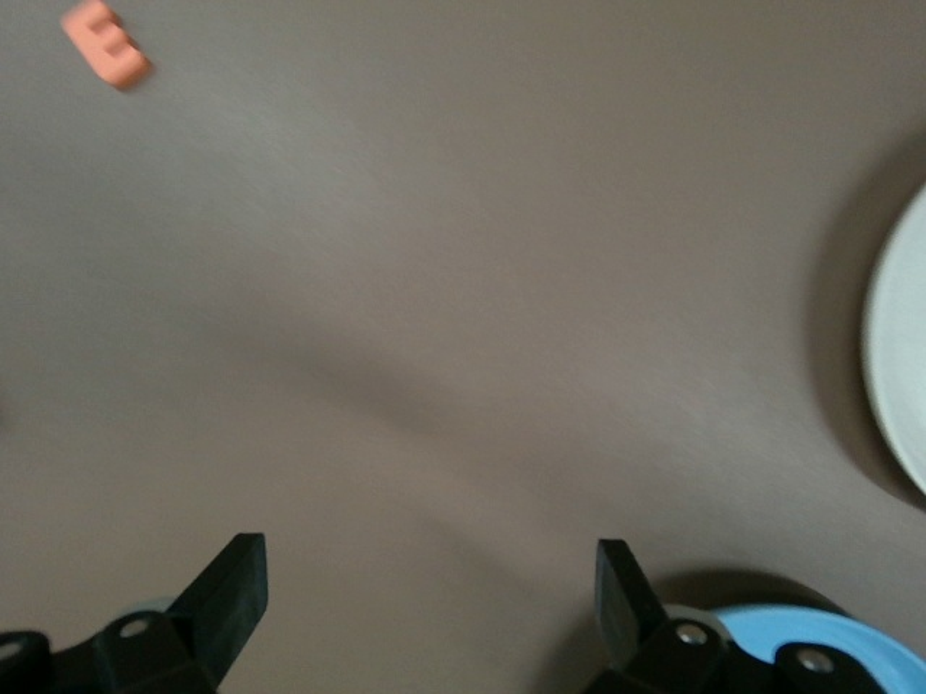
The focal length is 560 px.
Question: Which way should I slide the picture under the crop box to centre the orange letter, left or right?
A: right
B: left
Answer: A

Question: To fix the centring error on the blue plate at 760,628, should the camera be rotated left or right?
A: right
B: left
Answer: A

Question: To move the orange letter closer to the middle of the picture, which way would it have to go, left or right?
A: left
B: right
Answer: B

